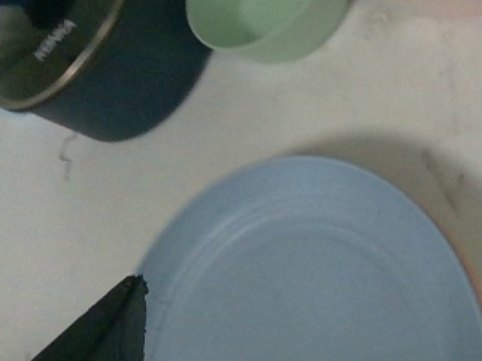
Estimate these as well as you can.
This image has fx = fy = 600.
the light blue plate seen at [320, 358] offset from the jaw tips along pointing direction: 5.3 inches.
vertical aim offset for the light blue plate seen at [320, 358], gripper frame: Down 7.1 inches.
